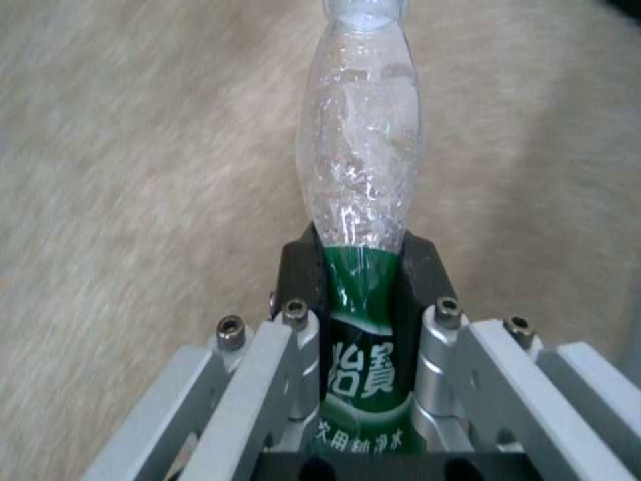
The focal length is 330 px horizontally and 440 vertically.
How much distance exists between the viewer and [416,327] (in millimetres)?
93

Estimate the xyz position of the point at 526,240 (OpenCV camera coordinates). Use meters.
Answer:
(0.195, 0.000, 0.309)

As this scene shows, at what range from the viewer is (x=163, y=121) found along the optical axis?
0.32 meters

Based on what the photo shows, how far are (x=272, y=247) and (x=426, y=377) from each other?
213 millimetres

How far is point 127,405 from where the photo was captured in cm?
25.2

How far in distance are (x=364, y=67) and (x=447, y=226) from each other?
0.22 metres

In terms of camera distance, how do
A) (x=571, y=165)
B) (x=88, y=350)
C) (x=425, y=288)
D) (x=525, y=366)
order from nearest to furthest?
(x=525, y=366), (x=425, y=288), (x=88, y=350), (x=571, y=165)

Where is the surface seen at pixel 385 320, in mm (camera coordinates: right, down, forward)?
(21, 19, 106)

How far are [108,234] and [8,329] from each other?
0.09 m

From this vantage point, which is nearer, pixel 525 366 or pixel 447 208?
pixel 525 366

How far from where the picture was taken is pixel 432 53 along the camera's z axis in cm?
37.0

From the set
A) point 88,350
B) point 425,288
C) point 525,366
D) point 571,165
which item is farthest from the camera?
point 571,165

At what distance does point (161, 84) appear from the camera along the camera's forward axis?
0.33m

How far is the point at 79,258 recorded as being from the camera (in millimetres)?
279

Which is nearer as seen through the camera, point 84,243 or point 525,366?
point 525,366

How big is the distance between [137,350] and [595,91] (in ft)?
1.64

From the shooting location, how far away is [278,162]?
0.31m

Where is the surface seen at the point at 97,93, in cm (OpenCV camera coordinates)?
(-22.5, -11.1, 32.5)

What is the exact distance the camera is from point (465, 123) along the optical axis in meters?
0.34

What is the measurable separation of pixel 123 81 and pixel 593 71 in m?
0.51

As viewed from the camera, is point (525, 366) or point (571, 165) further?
point (571, 165)

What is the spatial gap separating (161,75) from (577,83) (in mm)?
451

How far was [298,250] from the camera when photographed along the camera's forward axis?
11.2 centimetres
